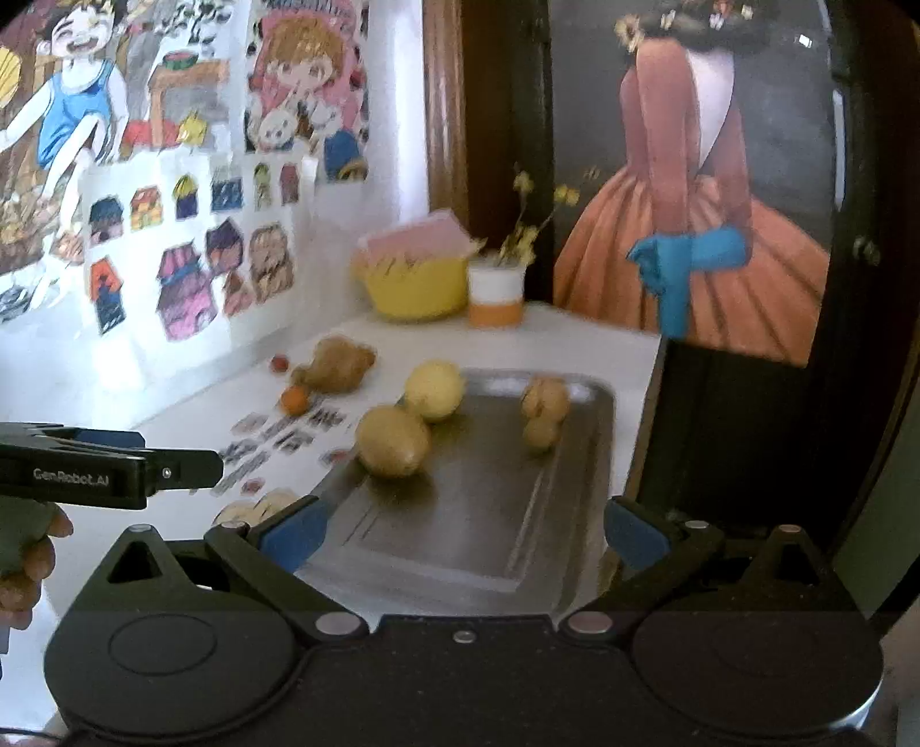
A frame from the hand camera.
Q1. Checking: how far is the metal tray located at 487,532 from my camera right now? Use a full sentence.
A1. Along the camera's viewing axis, the metal tray located at 487,532 is 27.1 centimetres out.

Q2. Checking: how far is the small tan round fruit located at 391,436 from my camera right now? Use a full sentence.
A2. Along the camera's viewing axis, the small tan round fruit located at 391,436 is 30.6 centimetres out.

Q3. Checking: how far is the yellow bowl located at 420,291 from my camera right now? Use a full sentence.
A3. Along the camera's viewing axis, the yellow bowl located at 420,291 is 60.8 centimetres out.

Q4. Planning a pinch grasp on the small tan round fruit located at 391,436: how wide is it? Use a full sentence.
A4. Edge to edge, the small tan round fruit located at 391,436 spans 5.5 centimetres.

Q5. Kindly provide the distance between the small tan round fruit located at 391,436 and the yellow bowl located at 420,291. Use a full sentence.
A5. The distance of the small tan round fruit located at 391,436 from the yellow bowl located at 420,291 is about 35.2 centimetres.

